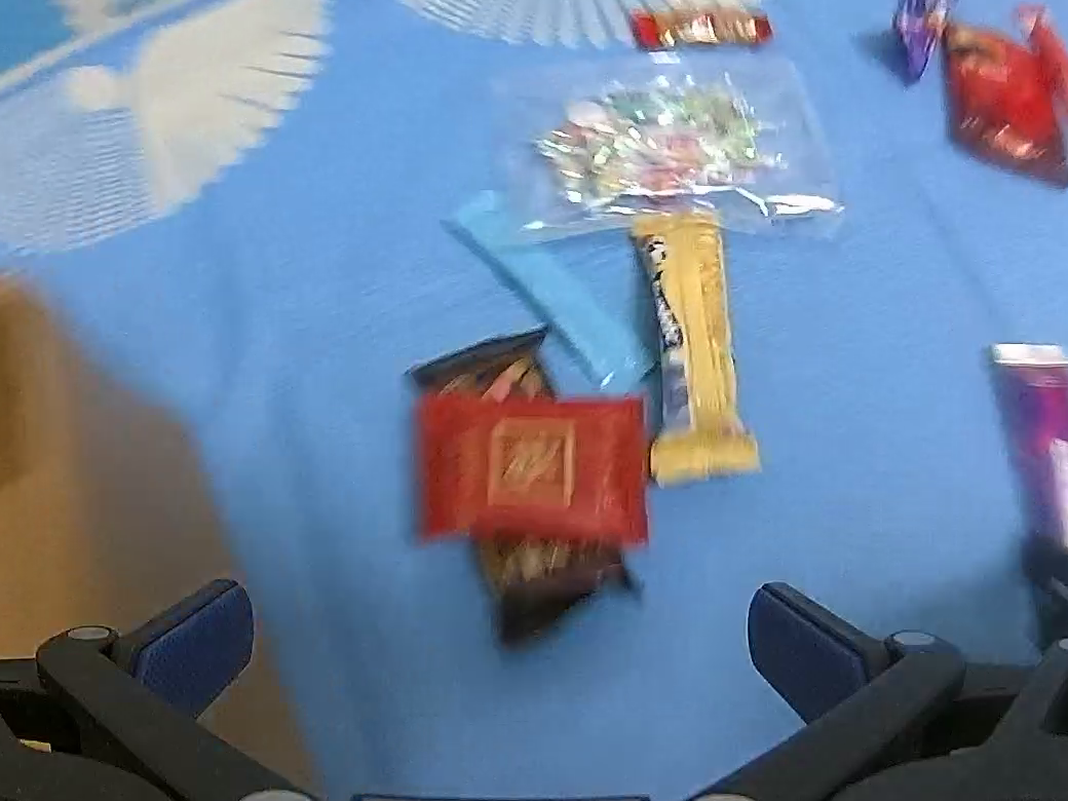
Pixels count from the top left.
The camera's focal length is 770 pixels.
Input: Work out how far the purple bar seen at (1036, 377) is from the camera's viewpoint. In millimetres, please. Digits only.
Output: 274
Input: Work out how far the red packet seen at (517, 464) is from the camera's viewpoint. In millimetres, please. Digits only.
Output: 265
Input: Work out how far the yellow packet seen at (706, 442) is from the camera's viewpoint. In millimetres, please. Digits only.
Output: 270
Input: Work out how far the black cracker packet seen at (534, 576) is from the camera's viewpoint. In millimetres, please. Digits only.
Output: 259
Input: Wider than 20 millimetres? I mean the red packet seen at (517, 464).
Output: yes
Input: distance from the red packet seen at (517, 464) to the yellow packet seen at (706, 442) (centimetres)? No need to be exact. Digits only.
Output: 7
